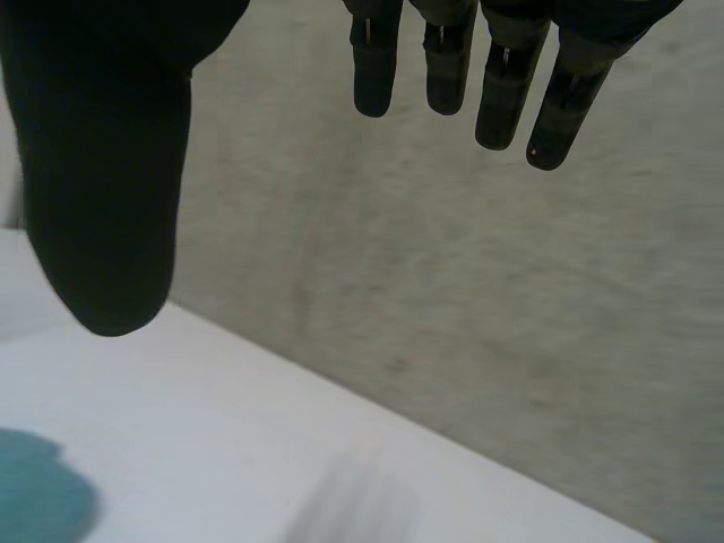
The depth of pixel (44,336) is 56.0 cm.
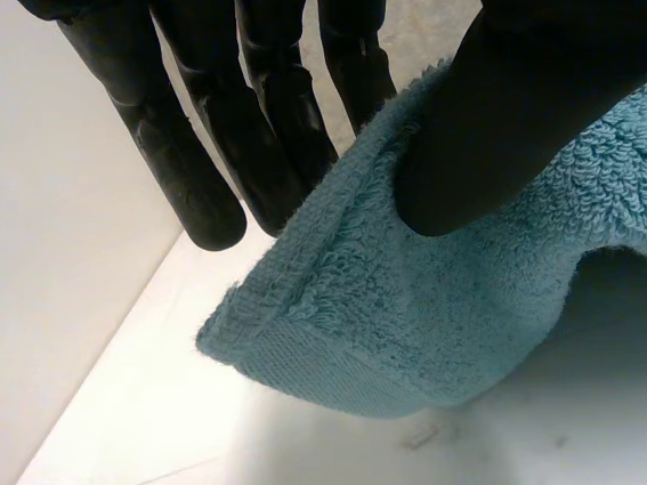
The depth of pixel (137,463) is 25.9 cm.
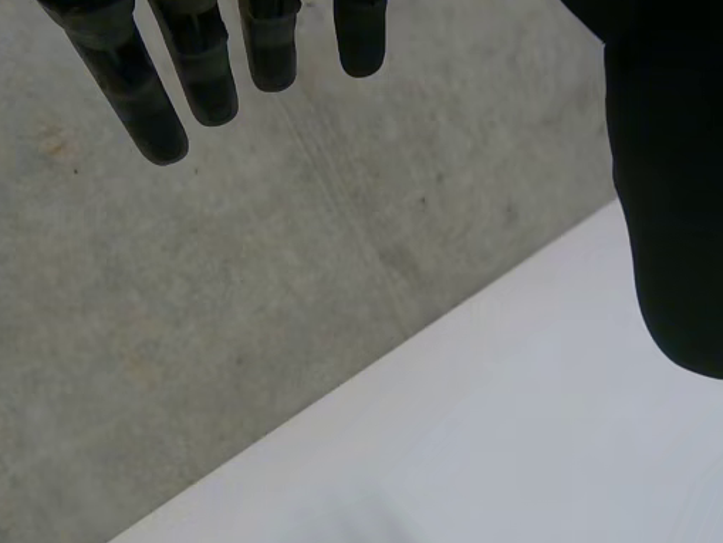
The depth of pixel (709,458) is 41.2 cm.
